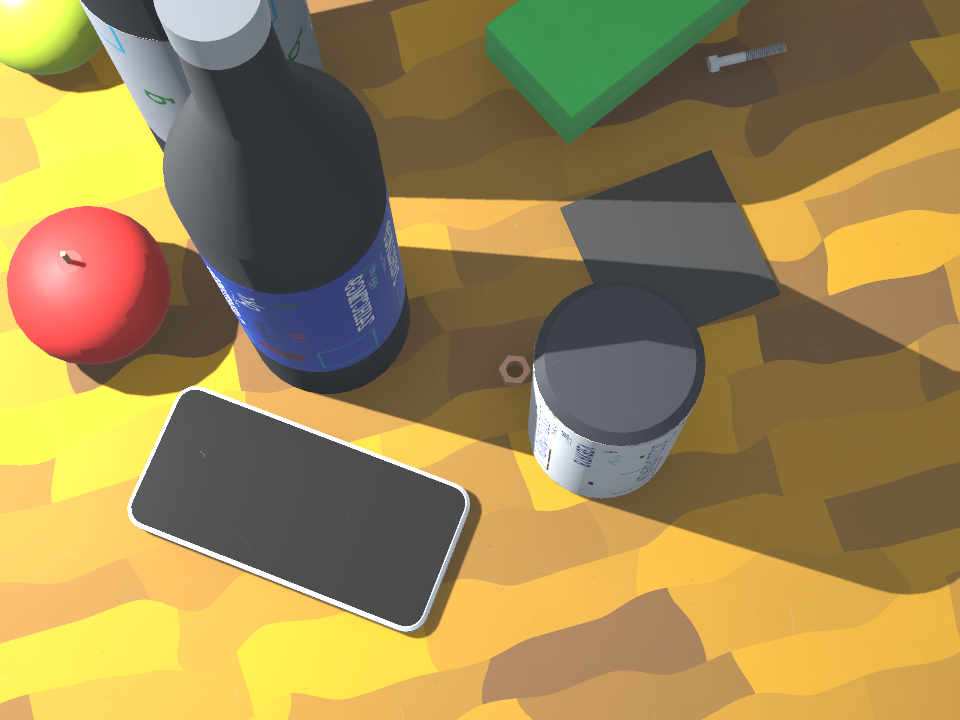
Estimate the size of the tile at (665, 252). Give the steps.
Actual size ≈ 7.9 cm
Opposite edges: (593, 281), (745, 221)
Size in the image = sqrt((745 - 593)^2 + (281 - 221)^2) = 163 px
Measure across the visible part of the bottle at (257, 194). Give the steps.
Actual size ≈ 7.2 cm
Opposite edges: (175, 210), (382, 170)
Size in the image = sqrt((382 - 175)^2 + (210 - 170)^2) = 211 px
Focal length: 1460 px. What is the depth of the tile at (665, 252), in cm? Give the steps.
Distance from the camera = focal length * actual size / size in the image = 1460 * 7.9 / 163 = 70.8 cm
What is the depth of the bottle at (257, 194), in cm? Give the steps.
Distance from the camera = focal length * actual size / size in the image = 1460 * 7.2 / 211 = 49.8 cm
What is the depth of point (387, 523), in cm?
65.7
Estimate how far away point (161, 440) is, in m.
0.669
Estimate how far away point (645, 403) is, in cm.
55.3
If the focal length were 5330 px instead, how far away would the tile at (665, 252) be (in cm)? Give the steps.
Distance from the camera = focal length * actual size / size in the image = 5330 * 7.9 / 163 = 258.3 cm
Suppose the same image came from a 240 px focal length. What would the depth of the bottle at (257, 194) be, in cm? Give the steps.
Distance from the camera = focal length * actual size / size in the image = 240 * 7.2 / 211 = 8.2 cm
